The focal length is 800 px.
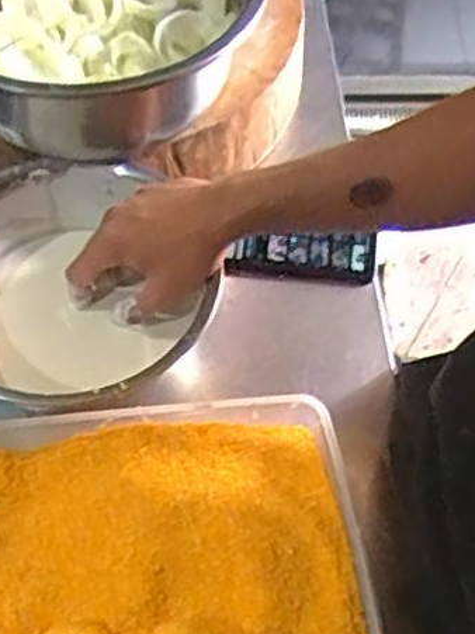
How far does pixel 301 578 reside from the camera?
50.0 centimetres

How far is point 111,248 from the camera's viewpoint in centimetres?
61.4

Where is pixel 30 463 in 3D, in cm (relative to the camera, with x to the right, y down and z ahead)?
(-15.4, 10.9, 57.2)

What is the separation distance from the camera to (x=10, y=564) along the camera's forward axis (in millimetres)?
536

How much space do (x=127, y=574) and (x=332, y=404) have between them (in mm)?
229

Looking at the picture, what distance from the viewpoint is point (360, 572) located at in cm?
50.5

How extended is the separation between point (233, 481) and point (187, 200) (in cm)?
20.7

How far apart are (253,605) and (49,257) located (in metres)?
0.363

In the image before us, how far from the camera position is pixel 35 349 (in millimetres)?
649

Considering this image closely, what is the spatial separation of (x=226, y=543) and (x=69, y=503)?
12.2 centimetres

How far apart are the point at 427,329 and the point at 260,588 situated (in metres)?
0.785

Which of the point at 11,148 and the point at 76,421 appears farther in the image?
the point at 11,148

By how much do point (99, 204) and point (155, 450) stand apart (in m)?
0.247

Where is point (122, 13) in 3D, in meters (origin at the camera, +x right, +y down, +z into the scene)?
(-0.099, -0.253, 0.708)

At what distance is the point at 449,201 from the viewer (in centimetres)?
55.7

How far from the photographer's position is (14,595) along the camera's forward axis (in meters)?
0.511

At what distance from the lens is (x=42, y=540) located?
1.775 feet

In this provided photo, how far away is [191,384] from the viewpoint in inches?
26.34

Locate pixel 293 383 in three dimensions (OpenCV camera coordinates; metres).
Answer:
(0.045, 0.056, 0.665)
